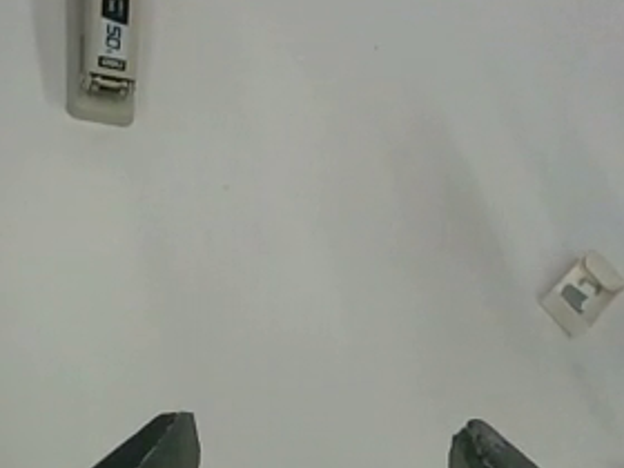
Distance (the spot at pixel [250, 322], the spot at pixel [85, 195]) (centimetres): 10
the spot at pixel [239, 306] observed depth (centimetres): 42
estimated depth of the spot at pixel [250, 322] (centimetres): 41
